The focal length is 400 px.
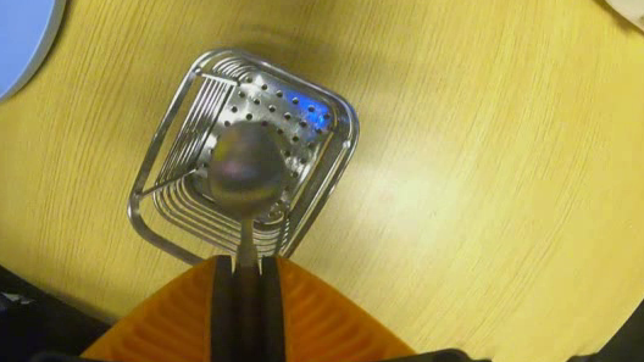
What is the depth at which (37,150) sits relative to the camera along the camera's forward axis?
0.26 metres

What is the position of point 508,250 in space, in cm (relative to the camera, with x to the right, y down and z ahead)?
(13.8, 6.4, 27.2)

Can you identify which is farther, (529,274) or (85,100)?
(529,274)

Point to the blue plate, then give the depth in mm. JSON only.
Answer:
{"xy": [16, 20], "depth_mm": 225}

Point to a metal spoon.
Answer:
[245, 168]

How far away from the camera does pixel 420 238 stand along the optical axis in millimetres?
268

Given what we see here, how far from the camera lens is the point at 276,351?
0.09 meters

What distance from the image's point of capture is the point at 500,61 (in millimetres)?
242

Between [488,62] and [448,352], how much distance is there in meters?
0.22

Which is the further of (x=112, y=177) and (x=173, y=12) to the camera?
(x=112, y=177)

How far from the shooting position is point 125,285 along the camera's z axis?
28.4 cm

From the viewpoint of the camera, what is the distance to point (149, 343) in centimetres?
8.9

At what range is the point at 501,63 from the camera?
0.24 metres

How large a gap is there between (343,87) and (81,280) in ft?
0.90

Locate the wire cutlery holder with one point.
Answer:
(194, 123)

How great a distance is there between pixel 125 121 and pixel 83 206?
0.09 meters

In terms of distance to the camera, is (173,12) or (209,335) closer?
(209,335)

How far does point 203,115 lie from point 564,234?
28.7 centimetres

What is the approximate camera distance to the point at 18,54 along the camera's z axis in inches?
9.12

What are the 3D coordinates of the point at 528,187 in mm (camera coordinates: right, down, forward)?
(148, 12, 261)
